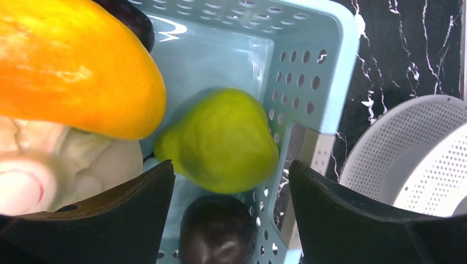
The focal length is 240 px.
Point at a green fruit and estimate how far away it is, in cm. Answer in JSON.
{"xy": [219, 147], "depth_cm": 14.1}
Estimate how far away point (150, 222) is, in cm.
10.7
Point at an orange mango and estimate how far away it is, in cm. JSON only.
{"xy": [81, 81], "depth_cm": 9.4}
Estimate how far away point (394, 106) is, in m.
0.24
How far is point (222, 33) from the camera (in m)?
0.18
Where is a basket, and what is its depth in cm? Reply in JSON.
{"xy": [270, 48], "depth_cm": 19.1}
